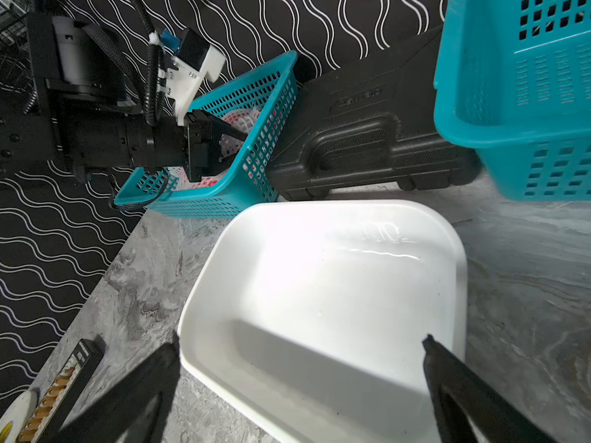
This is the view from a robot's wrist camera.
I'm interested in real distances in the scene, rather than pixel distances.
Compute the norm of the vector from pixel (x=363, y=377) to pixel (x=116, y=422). About 18.1 centimetres
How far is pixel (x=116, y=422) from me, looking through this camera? About 6.9 centimetres
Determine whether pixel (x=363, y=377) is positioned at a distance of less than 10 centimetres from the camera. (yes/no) No
